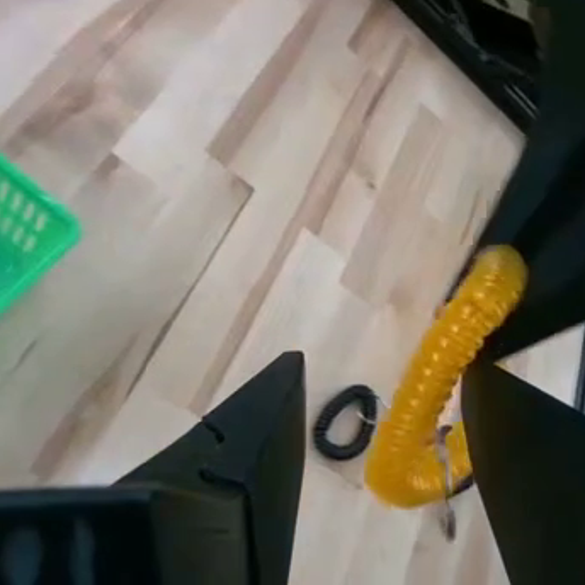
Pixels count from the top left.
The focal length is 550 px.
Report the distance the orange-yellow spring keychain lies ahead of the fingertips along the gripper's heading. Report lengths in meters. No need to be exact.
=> 0.01
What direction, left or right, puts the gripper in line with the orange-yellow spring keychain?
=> right
